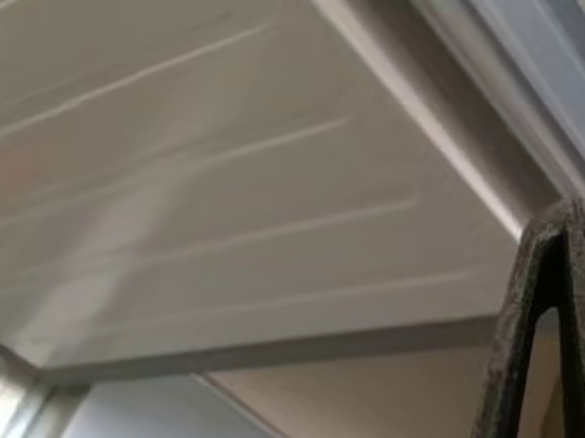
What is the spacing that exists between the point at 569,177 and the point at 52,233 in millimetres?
341

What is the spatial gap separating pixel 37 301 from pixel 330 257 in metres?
0.28

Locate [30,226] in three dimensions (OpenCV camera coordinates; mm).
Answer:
(-153, 5, 624)

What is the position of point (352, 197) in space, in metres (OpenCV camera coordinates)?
(0.030, -0.011, 0.466)

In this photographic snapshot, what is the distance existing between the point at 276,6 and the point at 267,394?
707mm

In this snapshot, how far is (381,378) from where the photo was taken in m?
1.16

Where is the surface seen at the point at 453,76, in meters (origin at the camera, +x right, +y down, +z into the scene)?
(0.067, -0.059, 0.390)

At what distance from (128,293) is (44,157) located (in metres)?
0.13

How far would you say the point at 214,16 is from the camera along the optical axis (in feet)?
1.34

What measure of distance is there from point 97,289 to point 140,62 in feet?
0.81

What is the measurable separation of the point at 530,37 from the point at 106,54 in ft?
0.63

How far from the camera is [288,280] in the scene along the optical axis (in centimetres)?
55.0

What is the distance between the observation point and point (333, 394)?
1111mm

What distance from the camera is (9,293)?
0.72 metres

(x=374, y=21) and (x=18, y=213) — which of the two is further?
(x=18, y=213)

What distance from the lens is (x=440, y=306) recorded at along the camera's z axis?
50.9 cm

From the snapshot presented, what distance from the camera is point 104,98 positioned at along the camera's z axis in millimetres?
485

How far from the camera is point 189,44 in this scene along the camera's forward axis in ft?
1.40

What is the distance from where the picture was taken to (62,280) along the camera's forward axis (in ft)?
2.19
